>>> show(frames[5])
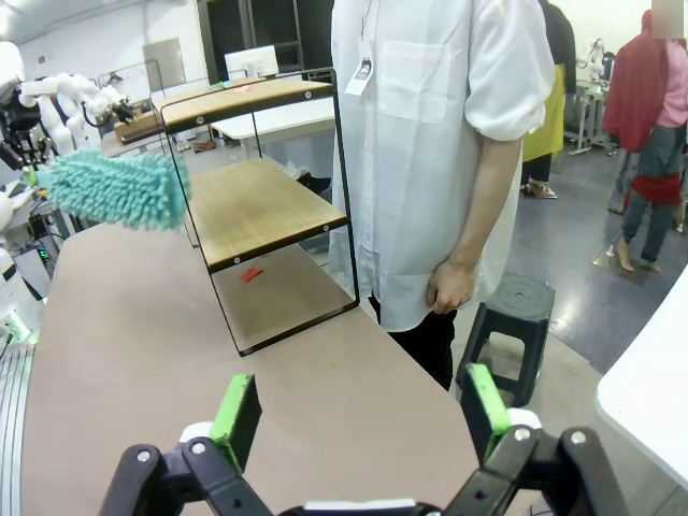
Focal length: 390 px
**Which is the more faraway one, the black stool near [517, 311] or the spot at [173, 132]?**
black stool near [517, 311]

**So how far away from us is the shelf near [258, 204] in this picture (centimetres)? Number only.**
60.1

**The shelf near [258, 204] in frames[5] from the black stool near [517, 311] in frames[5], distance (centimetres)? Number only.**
95.5

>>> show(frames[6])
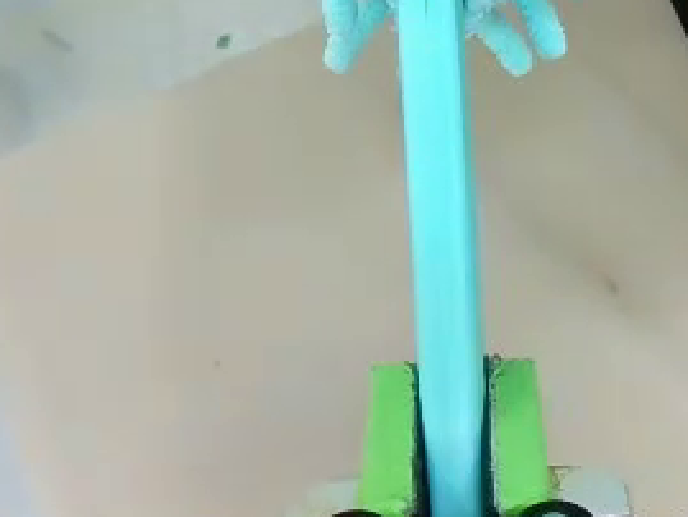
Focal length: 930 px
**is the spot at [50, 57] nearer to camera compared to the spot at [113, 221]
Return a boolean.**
False

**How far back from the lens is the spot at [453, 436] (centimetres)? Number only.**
13.1

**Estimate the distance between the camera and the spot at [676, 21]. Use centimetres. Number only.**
40.9

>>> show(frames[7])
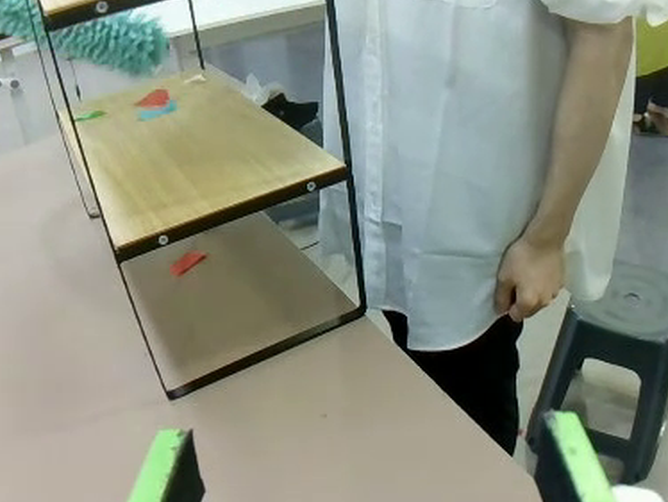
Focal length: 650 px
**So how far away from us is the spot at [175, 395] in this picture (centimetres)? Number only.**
55.1

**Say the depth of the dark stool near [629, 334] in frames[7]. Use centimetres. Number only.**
116.6

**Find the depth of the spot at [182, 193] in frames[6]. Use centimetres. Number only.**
46.7

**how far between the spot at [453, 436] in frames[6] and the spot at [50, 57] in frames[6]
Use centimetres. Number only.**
155.1

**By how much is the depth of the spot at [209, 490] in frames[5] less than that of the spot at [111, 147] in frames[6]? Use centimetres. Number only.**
40.2

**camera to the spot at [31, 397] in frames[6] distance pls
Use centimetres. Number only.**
48.0

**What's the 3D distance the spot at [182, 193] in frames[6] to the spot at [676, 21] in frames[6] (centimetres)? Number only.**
25.8

